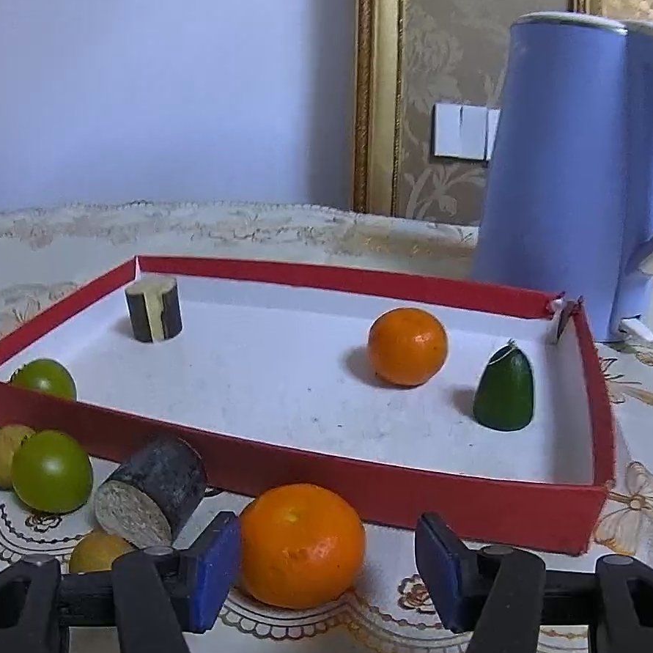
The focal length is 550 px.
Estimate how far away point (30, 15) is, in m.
0.777
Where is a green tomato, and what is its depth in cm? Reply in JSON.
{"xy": [51, 468], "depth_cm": 20.0}
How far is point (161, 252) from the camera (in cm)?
50.8
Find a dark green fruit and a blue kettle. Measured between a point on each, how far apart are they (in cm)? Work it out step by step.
Dark green fruit: pixel (503, 402), depth ≈ 25.9 cm
Blue kettle: pixel (577, 217), depth ≈ 32.9 cm
Difference across the image ≈ 14.8 cm
Depth difference = 32.9 − 25.9 = 7.0 cm
Distance = √(difference across the image² + depth difference²) = √(14.8² + 7.0²) = 16.4 cm
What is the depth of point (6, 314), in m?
0.394
